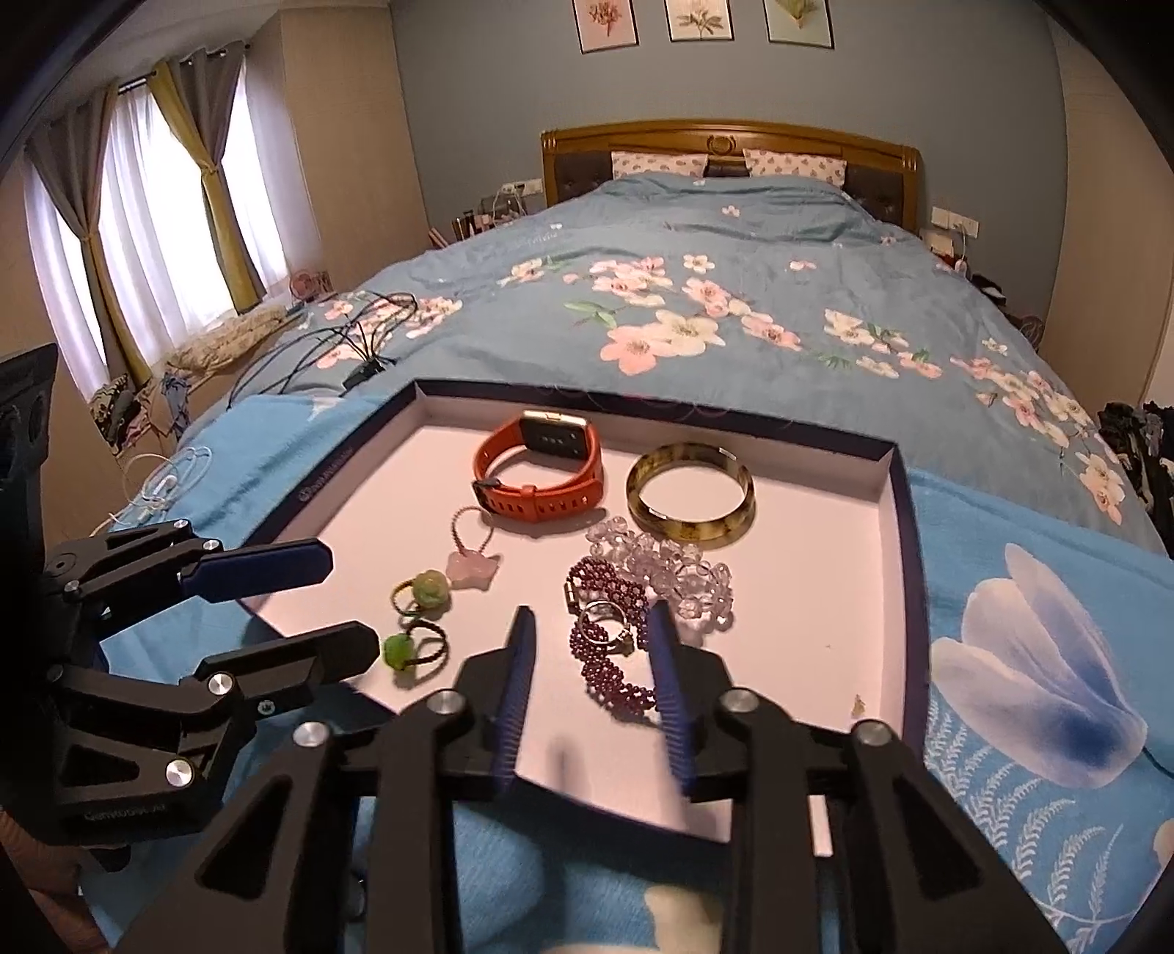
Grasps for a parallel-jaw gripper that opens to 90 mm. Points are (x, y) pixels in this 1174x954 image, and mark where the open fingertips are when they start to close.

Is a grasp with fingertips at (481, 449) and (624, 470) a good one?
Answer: Yes

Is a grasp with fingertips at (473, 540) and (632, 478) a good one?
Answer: No

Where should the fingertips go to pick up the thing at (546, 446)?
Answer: [[458, 495], [621, 456]]

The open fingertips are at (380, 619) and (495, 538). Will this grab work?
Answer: Yes

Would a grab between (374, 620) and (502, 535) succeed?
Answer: Yes

